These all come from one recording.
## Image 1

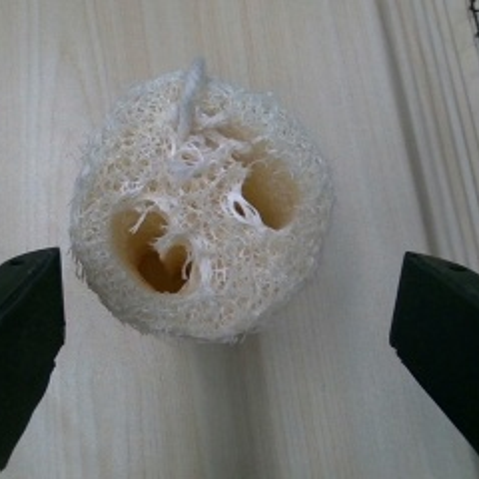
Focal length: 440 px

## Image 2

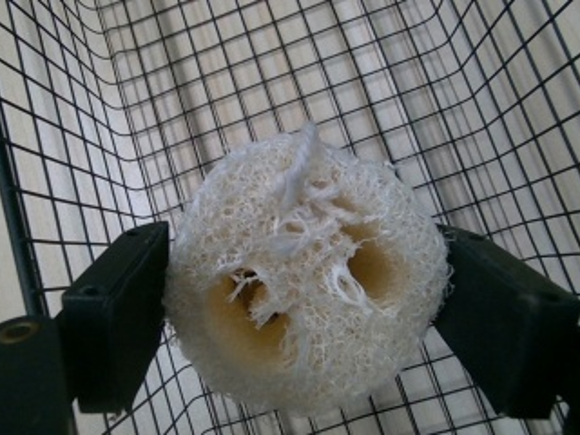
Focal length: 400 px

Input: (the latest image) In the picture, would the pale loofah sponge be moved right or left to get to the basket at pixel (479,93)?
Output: right
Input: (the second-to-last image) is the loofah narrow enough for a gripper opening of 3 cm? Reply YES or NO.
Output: NO
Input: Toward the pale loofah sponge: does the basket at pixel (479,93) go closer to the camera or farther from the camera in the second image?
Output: closer
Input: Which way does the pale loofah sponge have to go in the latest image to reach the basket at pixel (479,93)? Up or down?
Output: up
